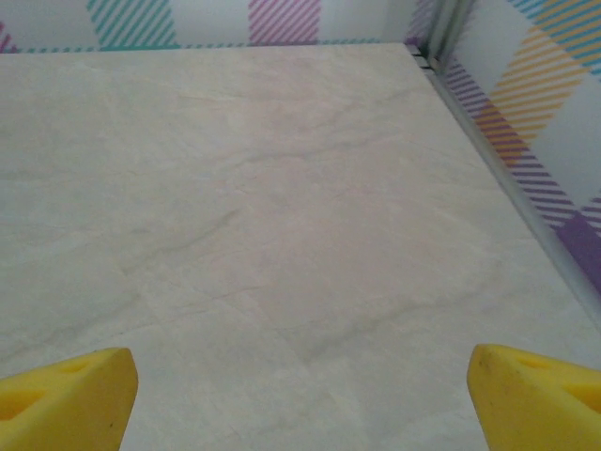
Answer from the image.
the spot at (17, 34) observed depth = 40.3 cm
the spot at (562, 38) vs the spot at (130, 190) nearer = the spot at (130, 190)
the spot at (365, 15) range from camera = 46.5 cm
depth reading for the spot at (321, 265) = 26.9 cm
